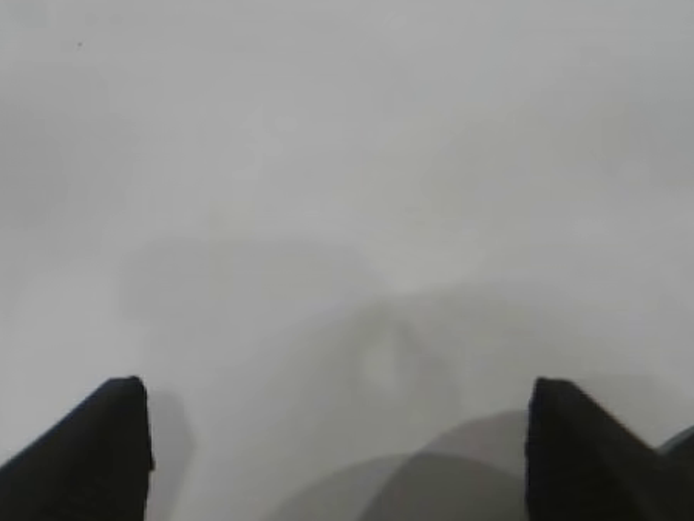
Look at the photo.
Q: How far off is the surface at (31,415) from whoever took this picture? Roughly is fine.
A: Approximately 23 cm.
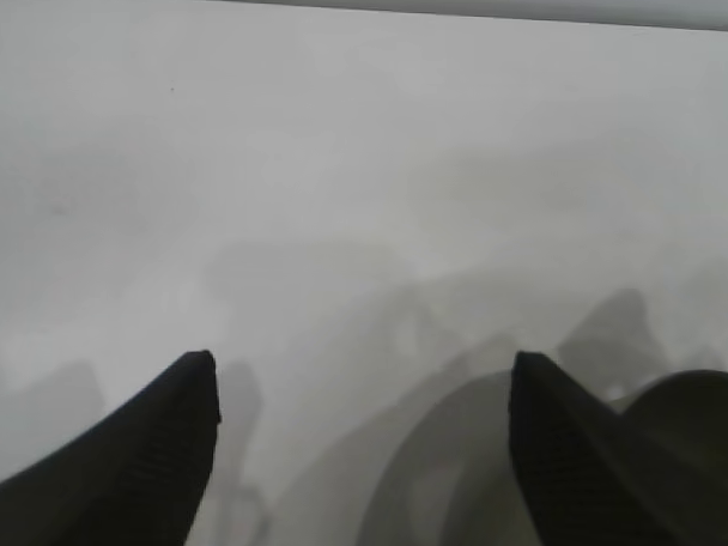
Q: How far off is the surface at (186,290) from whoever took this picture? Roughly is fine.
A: Approximately 25 cm.
